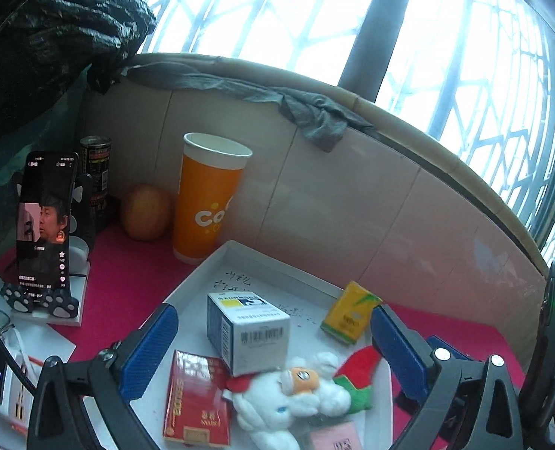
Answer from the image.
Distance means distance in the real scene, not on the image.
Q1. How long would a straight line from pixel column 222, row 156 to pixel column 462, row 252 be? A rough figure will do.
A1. 46 centimetres

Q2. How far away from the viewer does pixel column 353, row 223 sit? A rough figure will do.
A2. 35 centimetres

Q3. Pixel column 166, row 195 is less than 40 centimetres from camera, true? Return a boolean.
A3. True

